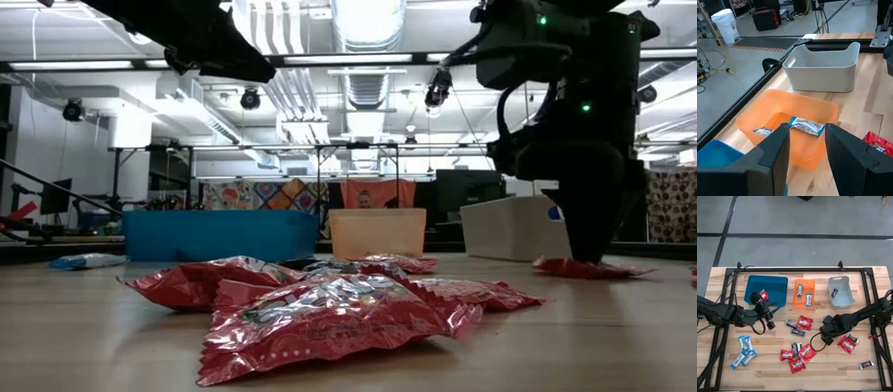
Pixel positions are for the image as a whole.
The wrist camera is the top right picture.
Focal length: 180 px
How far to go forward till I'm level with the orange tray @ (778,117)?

11.9 inches.

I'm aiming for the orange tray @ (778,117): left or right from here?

Left.

